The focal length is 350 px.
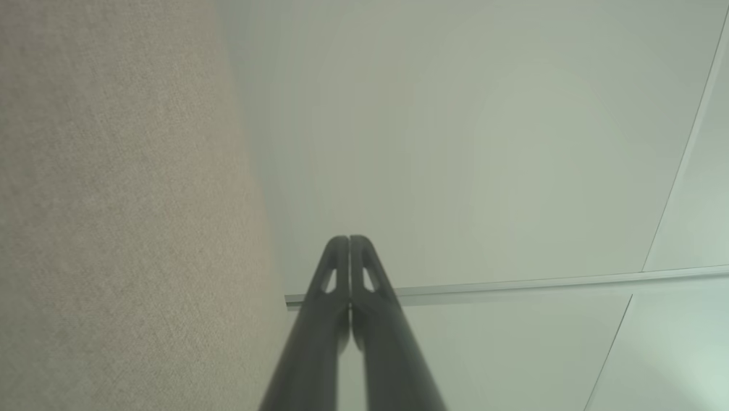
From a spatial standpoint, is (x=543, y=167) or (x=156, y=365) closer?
(x=156, y=365)

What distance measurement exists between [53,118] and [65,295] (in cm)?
8.1

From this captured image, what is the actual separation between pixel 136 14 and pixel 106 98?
2.91 inches

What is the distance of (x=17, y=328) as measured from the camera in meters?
0.13

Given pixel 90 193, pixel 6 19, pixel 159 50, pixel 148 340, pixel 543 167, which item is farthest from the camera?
pixel 543 167

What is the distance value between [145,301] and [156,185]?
74 mm

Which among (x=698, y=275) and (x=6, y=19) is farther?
(x=698, y=275)

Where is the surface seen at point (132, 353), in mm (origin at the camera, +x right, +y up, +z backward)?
(-132, -84, -191)

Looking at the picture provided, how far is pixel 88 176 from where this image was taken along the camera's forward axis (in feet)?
0.57

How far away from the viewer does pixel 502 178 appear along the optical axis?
770 millimetres

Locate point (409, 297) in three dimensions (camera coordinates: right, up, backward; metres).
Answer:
(0.117, -0.243, -0.930)

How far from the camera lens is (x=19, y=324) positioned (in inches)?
5.22

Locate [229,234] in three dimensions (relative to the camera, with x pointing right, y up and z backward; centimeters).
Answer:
(-12.9, -2.8, -33.5)

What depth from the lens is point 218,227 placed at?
12.30 inches

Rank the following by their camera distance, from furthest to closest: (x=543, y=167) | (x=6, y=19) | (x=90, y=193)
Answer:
1. (x=543, y=167)
2. (x=90, y=193)
3. (x=6, y=19)

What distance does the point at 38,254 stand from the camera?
0.14 metres

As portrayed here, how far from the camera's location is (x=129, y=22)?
0.707 feet

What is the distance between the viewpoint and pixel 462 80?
71.4 cm

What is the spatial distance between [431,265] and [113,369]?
2.523 feet

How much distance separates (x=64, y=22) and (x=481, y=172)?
28.45 inches

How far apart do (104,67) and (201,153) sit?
0.11 metres

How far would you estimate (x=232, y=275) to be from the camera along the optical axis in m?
0.33
